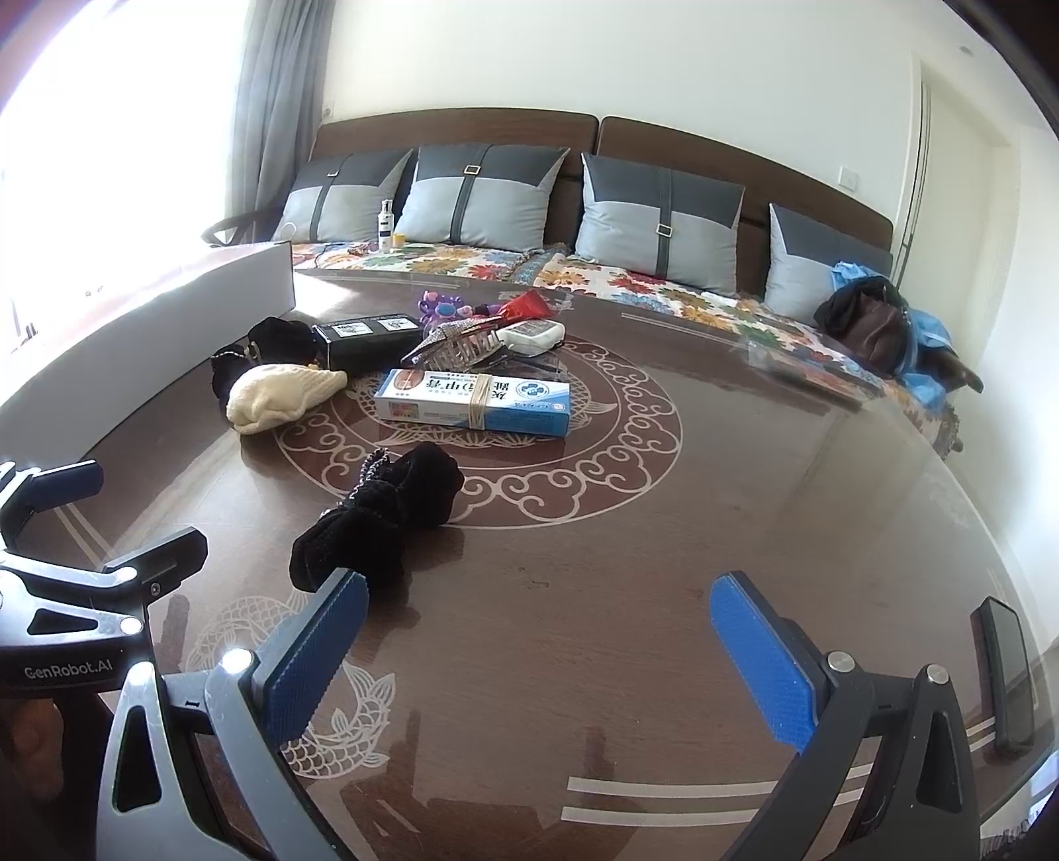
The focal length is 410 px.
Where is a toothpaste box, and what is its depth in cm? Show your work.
Position in the image: (513, 405)
Edge pixels: (377, 391), (569, 410)
Size in pixels = sqrt((569 - 377)**2 + (410 - 391)**2) = 193 px
Real size ~ 14.2 cm
Distance = focal length * real size / size in pixels = 410 * 14.2 / 193 = 30.2 cm
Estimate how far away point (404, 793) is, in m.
0.109
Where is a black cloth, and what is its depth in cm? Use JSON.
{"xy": [414, 491], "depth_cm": 19.5}
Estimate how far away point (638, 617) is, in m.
0.188
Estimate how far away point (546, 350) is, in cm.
40.9
